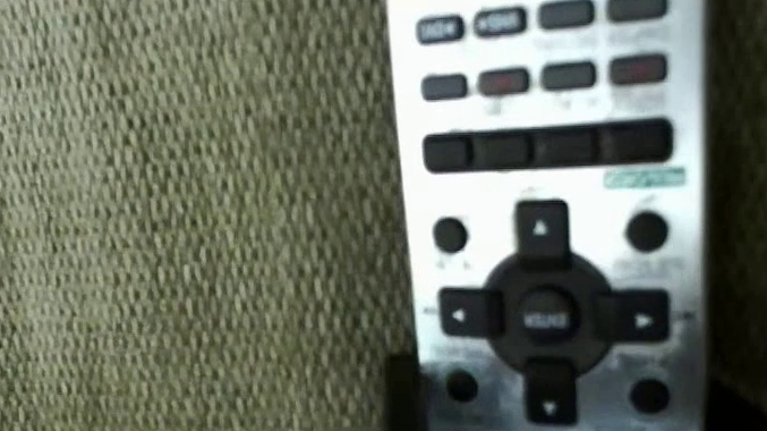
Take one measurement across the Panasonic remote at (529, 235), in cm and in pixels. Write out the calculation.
Actual size ≈ 4.9 cm
Edge pixels: (408, 236), (702, 235)
Size in the image = sqrt((702 - 408)^2 + (236 - 235)^2) = 294 px
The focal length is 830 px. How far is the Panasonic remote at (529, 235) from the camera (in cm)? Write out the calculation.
Distance from the camera = focal length * actual size / size in the image = 830 * 4.9 / 294 = 13.8 cm
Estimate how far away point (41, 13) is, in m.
0.18
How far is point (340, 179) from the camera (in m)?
0.17
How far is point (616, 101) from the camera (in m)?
0.13
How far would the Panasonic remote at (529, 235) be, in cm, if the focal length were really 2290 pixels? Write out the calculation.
Distance from the camera = focal length * actual size / size in the image = 2290 * 4.9 / 294 = 38.2 cm
